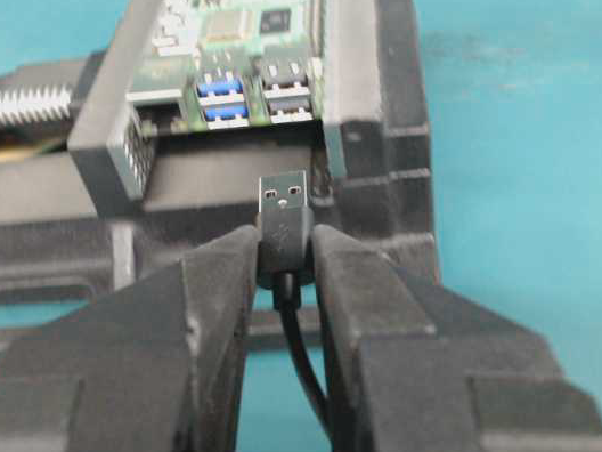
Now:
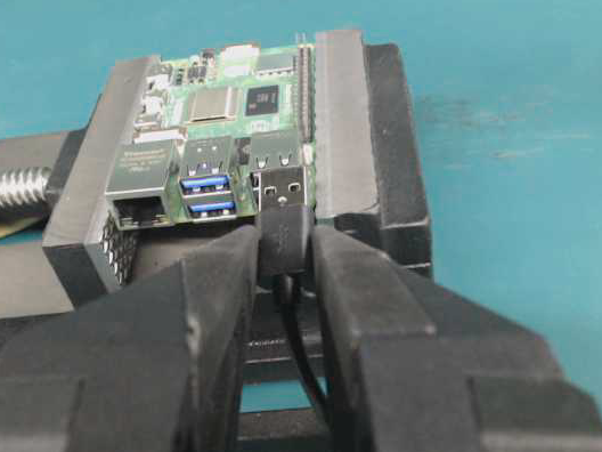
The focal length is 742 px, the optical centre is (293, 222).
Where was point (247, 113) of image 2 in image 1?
[261, 32]
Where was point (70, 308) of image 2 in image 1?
[94, 213]
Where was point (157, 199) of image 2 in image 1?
[176, 105]
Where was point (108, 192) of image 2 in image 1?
[129, 96]
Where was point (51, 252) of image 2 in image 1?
[76, 154]
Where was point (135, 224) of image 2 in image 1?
[154, 127]
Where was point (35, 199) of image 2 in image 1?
[60, 116]
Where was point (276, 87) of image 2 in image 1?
[288, 9]
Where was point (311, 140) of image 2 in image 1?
[321, 56]
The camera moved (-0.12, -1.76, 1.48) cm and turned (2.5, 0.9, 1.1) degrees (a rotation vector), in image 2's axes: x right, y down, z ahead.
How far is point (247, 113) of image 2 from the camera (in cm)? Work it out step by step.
Same point in image 1: (261, 32)
Lens distortion: small
Corrected for the turn = (261, 32) rotated by (-2.5, -0.9, -1.1) degrees = (246, 67)
Parallax in y = 67 - 113 = -46 px
Pixels from centre = 67 - 222 = -155 px
Depth = (focal length · move down - pixels from centre · move ahead) / parallax = (742 · (-1.76) - (-155) · 1.48) / (-46) = (-1305.92 - (-229.4)) / (-46) = -1076.52 / (-46) = 23.4 cm
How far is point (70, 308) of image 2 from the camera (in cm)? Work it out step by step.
Same point in image 1: (94, 213)
Lens distortion: small
Corrected for the turn = (94, 213) rotated by (-2.5, -0.9, -1.1) degrees = (82, 249)
Parallax in y = 249 - 308 = -59 px
Pixels from centre = 249 - 222 = 27 px
Depth = (focal length · move down - pixels from centre · move ahead) / parallax = (742 · (-1.76) - 27 · 1.48) / (-59) = (-1305.92 - 39.96) / (-59) = -1345.88 / (-59) = 22.8 cm
